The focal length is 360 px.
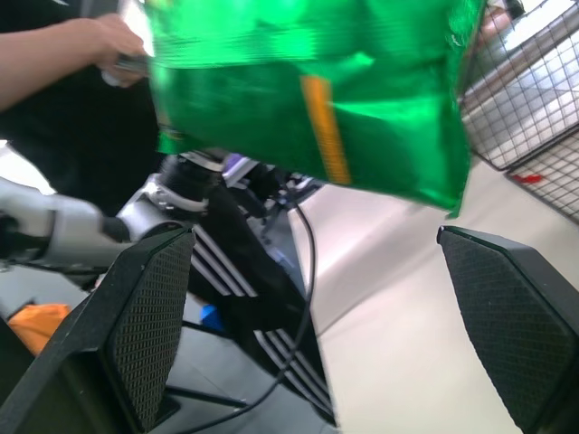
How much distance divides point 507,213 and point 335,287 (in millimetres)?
189

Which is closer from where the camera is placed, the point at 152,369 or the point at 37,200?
the point at 152,369

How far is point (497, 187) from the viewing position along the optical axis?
13.93 inches

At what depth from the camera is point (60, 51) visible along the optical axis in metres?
0.471

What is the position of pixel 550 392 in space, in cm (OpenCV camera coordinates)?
(4.6, 3.1, 6.2)

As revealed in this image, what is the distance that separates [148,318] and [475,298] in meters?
0.074

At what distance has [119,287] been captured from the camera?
6.7 cm

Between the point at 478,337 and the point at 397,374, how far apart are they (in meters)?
0.216

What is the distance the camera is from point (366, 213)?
18.97 inches

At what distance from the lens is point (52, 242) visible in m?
0.286

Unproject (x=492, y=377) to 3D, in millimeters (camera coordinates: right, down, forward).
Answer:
(45, 36, 78)

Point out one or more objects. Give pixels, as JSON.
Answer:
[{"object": "bag", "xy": [308, 100]}]

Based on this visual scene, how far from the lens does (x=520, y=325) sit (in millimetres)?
69

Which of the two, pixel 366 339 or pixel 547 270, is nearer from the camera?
pixel 547 270

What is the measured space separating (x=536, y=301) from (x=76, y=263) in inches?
13.21

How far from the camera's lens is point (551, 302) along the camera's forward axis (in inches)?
2.46

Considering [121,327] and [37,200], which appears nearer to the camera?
[121,327]

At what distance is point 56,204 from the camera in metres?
0.298
